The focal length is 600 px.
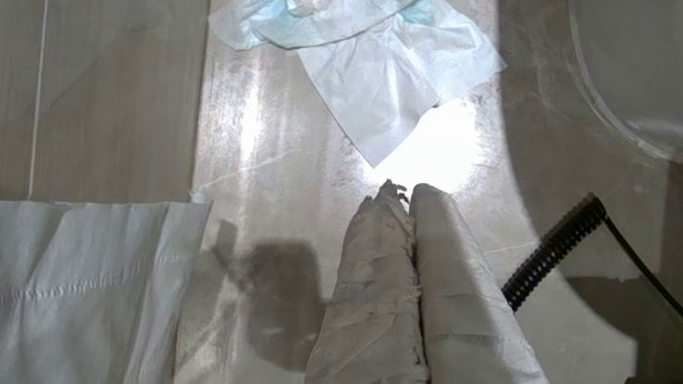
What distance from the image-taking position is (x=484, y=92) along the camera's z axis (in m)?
0.59

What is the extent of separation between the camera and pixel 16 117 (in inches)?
12.05

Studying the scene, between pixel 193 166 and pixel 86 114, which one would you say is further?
pixel 193 166

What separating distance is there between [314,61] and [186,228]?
35.5cm

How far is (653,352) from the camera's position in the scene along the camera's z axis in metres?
0.57

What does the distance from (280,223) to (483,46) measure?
0.26 m

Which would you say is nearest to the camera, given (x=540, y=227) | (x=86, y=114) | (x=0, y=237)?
(x=0, y=237)

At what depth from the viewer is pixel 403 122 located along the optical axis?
23.05 inches

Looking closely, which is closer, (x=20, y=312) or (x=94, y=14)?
(x=20, y=312)

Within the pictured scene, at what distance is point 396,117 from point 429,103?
35 mm

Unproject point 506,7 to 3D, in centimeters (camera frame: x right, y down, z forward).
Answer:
(16.2, -17.8, 59.5)

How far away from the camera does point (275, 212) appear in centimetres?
58.9

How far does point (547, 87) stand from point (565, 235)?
14.6 cm

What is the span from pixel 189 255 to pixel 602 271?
0.44m

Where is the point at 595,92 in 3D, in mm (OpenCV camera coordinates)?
(249, -97, 589)

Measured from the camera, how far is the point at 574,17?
1.939 ft

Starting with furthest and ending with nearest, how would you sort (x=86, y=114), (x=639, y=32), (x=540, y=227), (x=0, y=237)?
(x=540, y=227) → (x=639, y=32) → (x=86, y=114) → (x=0, y=237)

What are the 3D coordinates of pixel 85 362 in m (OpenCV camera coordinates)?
(-0.080, 0.053, 0.183)

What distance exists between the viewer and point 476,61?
0.59m

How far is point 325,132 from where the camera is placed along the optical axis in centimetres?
59.0

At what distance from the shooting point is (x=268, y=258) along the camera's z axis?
1.926ft

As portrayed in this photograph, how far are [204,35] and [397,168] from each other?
0.23m

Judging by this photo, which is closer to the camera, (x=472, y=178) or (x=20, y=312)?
(x=20, y=312)
